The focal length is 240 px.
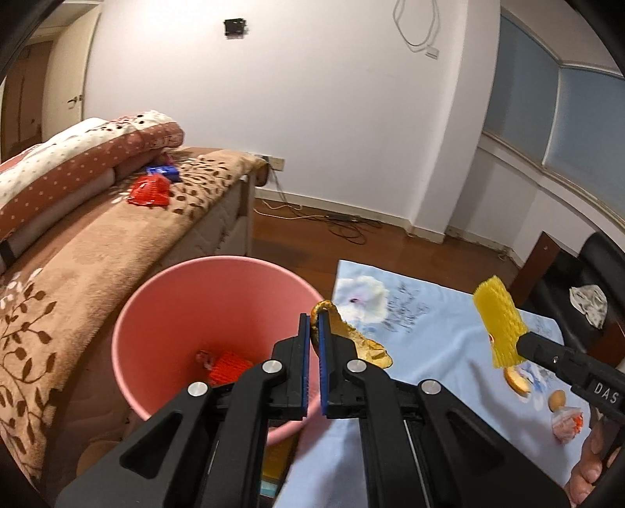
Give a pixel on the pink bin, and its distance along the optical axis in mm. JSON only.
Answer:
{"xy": [156, 313], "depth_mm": 234}

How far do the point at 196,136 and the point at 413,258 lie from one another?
1737 millimetres

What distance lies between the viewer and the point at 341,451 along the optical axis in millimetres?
150

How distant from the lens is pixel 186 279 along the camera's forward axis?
26.6 centimetres

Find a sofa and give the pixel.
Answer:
(78,250)

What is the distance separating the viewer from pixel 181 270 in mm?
257

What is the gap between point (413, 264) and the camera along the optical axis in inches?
54.82

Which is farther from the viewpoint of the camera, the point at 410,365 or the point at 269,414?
the point at 410,365

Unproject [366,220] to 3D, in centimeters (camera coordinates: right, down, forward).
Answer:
(38.9, -26.8, 171.2)

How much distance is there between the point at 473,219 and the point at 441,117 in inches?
37.76

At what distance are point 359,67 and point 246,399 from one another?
1681mm

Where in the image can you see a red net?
(229, 365)

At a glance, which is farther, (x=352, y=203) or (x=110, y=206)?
(x=352, y=203)

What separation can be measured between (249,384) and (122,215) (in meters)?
0.448

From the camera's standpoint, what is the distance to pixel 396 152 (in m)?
1.453

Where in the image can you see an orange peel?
(358,338)

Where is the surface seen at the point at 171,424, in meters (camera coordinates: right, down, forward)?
(-0.043, 0.050, 0.049)

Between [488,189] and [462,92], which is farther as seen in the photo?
[488,189]

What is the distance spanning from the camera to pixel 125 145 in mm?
389

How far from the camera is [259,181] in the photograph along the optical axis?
36.16 inches

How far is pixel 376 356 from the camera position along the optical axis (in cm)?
13.6
